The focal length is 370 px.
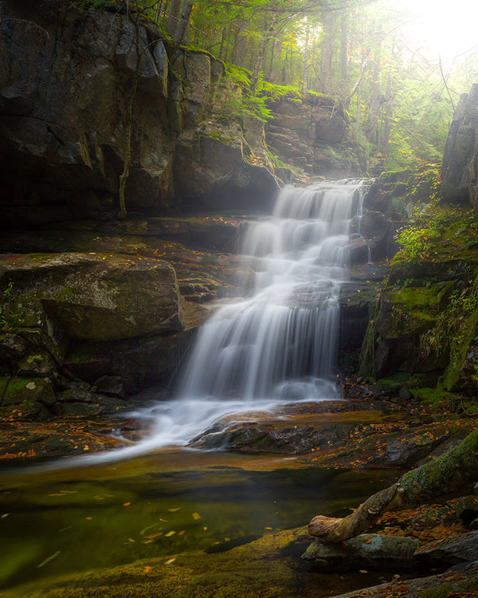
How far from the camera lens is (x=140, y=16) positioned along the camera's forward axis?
10852mm

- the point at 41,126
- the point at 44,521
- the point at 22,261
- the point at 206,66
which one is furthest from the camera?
the point at 206,66

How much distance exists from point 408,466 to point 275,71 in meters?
28.7

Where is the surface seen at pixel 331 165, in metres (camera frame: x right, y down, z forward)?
(5.21, -7.55, 20.73)

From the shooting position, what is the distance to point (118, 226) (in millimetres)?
12734

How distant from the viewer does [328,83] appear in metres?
25.2

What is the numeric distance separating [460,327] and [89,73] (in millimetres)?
11036

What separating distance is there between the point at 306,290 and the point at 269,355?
8.66 ft

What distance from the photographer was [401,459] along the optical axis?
4184 millimetres

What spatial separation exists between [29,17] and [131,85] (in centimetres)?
284

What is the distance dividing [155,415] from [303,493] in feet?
15.3

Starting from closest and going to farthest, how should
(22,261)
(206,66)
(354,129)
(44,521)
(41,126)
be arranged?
(44,521) → (22,261) → (41,126) → (206,66) → (354,129)

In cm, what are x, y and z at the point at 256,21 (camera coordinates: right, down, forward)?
(90, -1388, 1831)

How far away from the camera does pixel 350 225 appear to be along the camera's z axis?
45.1 ft

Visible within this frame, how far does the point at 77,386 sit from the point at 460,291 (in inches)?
314

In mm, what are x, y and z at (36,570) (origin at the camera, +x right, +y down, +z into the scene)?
(-1304, 1745, 2357)

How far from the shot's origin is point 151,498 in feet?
11.9

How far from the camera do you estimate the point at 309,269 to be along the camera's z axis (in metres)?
12.6

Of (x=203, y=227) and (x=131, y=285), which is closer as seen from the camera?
(x=131, y=285)

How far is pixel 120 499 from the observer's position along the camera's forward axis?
141 inches

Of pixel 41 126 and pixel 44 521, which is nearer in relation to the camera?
pixel 44 521

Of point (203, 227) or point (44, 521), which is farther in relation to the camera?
point (203, 227)

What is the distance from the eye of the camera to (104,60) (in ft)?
33.3
